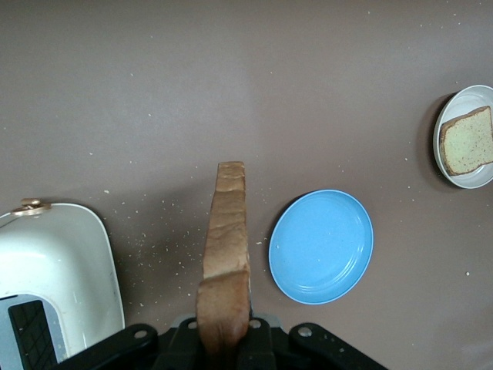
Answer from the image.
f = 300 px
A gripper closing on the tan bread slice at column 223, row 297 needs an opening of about 1.9 centimeters.
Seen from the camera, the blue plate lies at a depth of 51.7 centimeters.
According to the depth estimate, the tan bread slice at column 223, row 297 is 11.2 centimeters from the camera.
